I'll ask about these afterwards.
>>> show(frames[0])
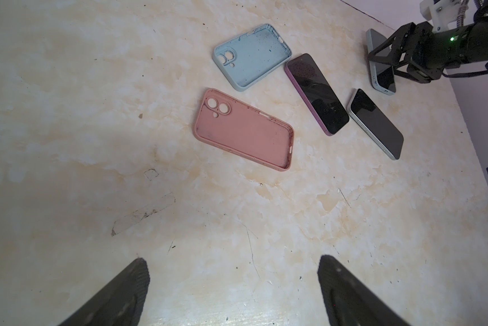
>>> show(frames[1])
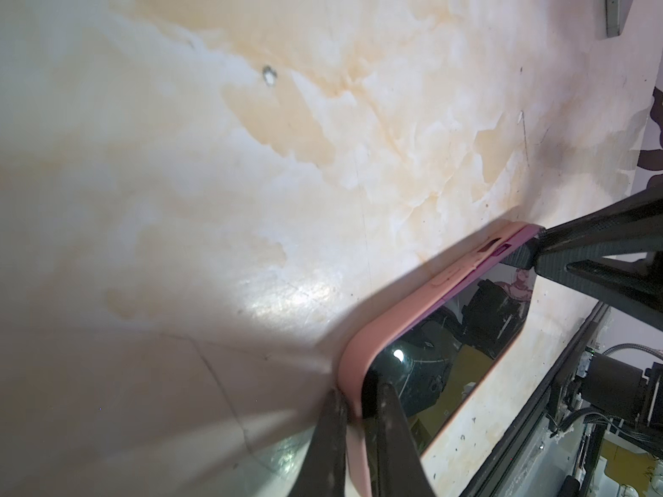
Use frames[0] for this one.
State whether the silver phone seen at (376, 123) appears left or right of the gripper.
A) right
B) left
A
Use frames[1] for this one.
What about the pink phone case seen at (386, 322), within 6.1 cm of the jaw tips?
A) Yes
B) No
A
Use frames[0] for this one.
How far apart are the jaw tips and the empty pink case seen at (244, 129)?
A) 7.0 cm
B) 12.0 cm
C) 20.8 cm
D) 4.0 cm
C
